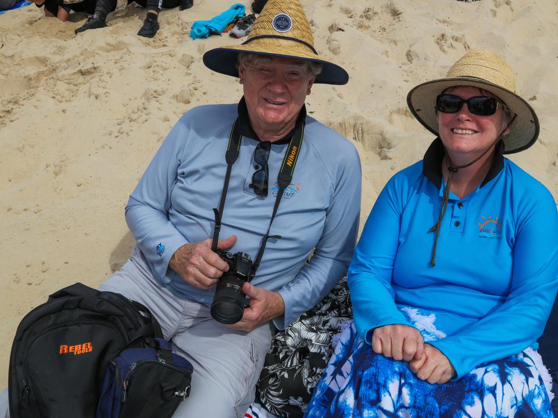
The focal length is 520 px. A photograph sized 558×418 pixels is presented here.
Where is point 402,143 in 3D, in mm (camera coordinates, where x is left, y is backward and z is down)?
(-922, -3811, -488)

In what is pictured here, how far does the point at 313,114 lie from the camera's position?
4.29m

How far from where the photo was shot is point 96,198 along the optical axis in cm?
378

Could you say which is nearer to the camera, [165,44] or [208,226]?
[208,226]

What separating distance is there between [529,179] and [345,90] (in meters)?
2.59

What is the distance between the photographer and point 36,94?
4.76 m

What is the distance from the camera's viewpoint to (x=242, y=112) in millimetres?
2531

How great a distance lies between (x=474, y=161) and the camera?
2.10 metres

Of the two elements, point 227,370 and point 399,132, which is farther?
point 399,132

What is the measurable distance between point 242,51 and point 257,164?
1.70 ft

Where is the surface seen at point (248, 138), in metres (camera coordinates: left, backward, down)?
(0.15, -2.52, -0.34)

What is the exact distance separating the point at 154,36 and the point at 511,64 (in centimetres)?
363

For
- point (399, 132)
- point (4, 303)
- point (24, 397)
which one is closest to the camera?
point (24, 397)

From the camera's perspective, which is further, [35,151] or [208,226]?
[35,151]

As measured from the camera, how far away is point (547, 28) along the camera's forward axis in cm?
515

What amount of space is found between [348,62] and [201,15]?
200 cm

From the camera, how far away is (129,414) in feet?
6.37

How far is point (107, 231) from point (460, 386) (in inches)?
100

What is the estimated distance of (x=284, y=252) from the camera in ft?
8.07

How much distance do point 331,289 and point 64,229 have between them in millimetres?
1947

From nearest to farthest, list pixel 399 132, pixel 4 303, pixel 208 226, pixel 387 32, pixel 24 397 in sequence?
pixel 24 397, pixel 208 226, pixel 4 303, pixel 399 132, pixel 387 32

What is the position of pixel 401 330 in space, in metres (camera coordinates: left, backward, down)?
(-0.45, -1.89, 0.45)

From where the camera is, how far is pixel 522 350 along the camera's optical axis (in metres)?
1.89
